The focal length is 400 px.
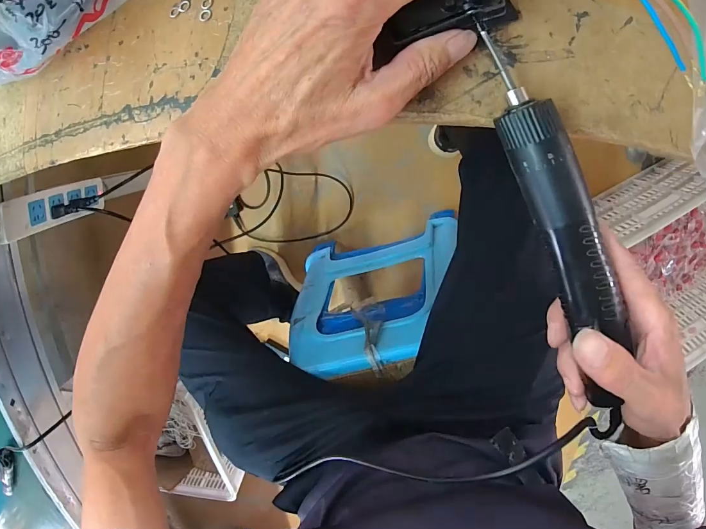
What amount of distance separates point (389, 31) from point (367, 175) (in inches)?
31.97

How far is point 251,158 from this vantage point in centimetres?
17.6

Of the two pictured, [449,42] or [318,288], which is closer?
[449,42]

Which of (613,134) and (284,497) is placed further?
(284,497)

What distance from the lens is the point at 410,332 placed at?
52.6 cm

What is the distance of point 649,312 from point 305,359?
1.525 ft

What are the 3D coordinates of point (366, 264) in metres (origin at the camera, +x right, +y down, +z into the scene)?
(0.027, -0.001, 0.803)

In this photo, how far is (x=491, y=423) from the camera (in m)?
0.389

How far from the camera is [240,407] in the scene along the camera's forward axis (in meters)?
0.449

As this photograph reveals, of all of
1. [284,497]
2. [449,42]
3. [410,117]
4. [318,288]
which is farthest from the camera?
[318,288]

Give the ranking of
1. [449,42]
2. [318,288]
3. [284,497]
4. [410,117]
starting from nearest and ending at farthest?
[449,42] → [410,117] → [284,497] → [318,288]

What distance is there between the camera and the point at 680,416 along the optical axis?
0.550 ft

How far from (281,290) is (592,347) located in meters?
0.825

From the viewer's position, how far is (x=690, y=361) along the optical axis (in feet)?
2.295

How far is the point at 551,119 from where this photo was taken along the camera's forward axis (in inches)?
6.76

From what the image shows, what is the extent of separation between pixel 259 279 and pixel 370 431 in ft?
1.669

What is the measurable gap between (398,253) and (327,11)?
674 millimetres

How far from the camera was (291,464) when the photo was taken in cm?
44.0

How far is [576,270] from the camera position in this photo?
18.9 cm

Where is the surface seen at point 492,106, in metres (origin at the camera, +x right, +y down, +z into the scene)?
(0.074, -0.090, 0.197)

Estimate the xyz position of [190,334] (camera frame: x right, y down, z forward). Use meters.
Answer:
(-0.224, 0.091, 0.503)

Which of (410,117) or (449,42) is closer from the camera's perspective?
(449,42)

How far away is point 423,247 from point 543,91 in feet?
1.997
